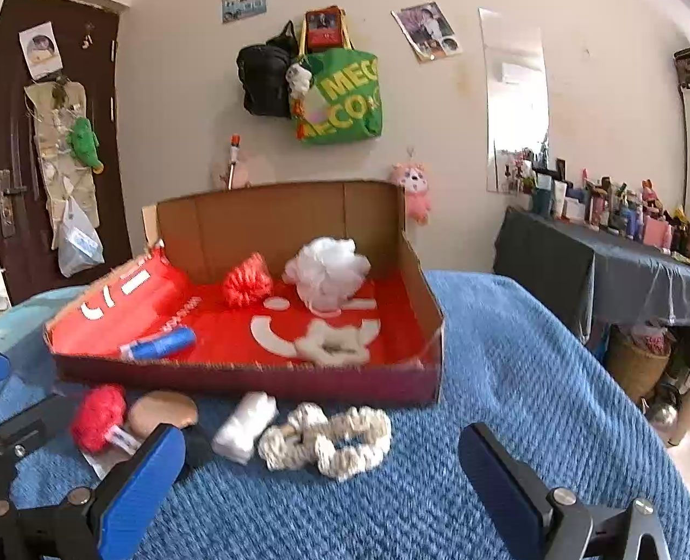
Q: distance camera pixel column 104, row 126
A rough figure will do.
A: 1.21 m.
Q: distance camera pixel column 327, row 121
A rough figure will do.
A: 1.13 m.
Q: distance camera pixel column 307, row 239
A rough figure will do.
A: 0.45 m.
Q: distance camera pixel column 487, row 321
A rough figure will do.
A: 0.35 m.
Q: distance camera pixel column 65, row 410
A rough figure will do.
A: 0.10 m.
Q: distance camera pixel column 150, row 160
A rough figure will do.
A: 1.36 m.
